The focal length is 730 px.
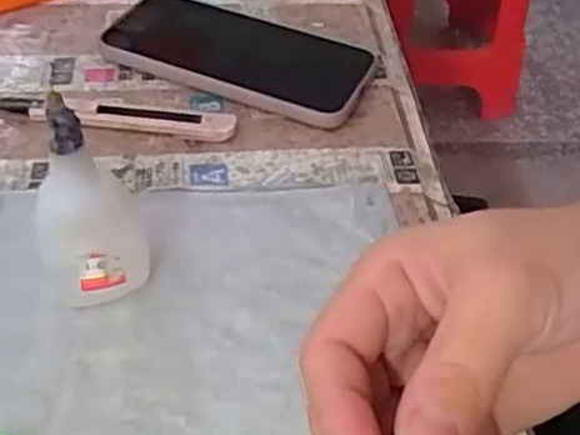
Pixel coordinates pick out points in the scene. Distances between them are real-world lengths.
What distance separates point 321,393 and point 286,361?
14.5 centimetres

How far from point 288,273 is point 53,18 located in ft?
0.875

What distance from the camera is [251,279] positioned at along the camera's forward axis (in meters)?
0.347

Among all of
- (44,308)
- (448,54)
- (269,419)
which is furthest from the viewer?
(448,54)

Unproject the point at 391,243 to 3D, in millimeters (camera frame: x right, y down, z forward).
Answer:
(28, 7, 202)

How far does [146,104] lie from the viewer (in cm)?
42.9

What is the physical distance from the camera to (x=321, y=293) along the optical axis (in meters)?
0.337

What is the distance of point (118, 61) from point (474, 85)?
1.405 metres

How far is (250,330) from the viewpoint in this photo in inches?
12.72

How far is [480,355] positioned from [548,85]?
75.32 inches

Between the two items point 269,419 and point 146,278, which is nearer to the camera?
point 269,419

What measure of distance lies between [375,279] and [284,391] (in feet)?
0.406

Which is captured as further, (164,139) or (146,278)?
(164,139)

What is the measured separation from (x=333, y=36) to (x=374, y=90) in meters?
0.061

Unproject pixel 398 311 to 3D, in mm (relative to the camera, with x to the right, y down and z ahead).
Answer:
(28, 25, 189)

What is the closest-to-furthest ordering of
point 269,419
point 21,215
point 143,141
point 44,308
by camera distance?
point 269,419
point 44,308
point 21,215
point 143,141

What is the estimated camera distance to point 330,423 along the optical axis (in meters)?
0.160

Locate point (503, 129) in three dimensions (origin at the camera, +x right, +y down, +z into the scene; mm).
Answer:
(522, -215, 1777)

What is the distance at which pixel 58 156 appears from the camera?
0.919ft

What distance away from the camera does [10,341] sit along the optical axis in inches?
12.50

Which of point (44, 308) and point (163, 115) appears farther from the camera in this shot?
point (163, 115)

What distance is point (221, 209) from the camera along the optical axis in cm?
37.6

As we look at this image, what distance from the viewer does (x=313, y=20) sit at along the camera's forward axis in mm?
513
